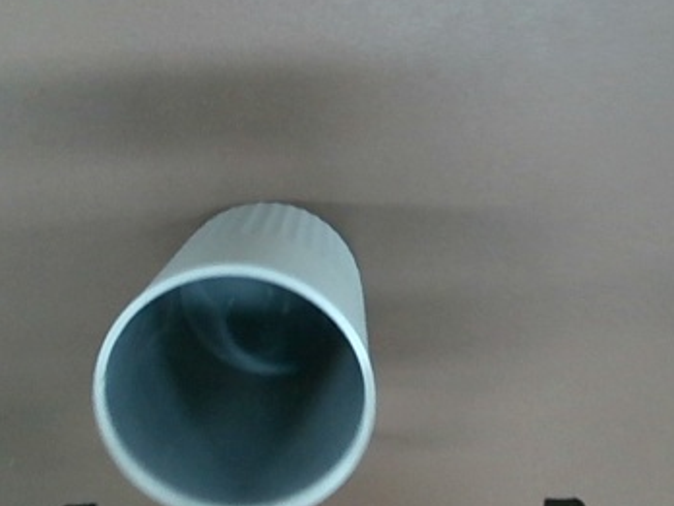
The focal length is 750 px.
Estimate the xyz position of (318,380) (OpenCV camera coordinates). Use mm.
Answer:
(-7, 51, 300)

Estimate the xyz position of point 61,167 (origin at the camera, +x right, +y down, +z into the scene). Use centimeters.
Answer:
(-11.0, -3.4, 30.4)

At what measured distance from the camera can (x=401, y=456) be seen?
336mm

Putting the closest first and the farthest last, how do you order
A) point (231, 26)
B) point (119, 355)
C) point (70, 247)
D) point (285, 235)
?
point (119, 355)
point (285, 235)
point (231, 26)
point (70, 247)

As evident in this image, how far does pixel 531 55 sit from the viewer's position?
11.18 inches

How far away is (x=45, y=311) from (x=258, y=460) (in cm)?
12.1

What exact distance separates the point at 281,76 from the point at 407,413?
15.4 cm

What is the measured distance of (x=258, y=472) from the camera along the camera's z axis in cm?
26.0

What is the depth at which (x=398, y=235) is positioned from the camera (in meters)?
0.31

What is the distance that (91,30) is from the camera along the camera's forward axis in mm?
287

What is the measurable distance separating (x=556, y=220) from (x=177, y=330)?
16.2 cm

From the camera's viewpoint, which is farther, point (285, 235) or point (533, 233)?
point (533, 233)

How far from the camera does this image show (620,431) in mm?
329

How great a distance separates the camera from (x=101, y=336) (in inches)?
12.76

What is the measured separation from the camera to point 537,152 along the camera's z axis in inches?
11.60

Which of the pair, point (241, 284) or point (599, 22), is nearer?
point (599, 22)

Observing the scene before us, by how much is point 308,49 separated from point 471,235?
9.9 cm

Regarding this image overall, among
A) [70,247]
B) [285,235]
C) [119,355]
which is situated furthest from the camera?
[70,247]

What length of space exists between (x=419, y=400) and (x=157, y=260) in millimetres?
127

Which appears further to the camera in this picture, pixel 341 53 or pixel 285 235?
pixel 341 53

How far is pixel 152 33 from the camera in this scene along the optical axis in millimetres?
287

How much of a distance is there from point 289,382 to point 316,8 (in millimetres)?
150

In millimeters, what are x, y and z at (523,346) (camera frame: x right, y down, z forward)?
(80, 40, 319)
